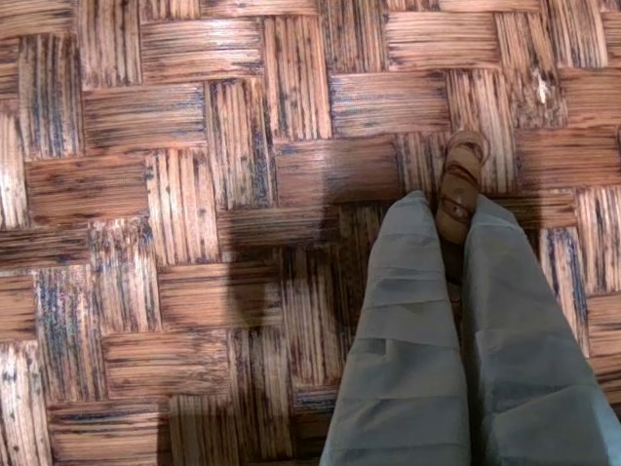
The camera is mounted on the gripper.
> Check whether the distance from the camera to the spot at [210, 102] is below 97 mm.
no
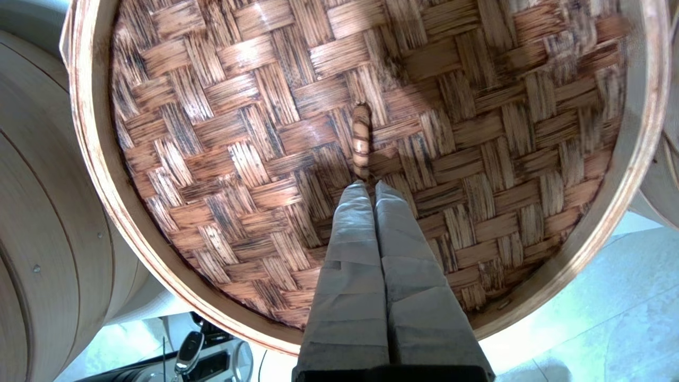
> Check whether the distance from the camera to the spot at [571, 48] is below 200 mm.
yes
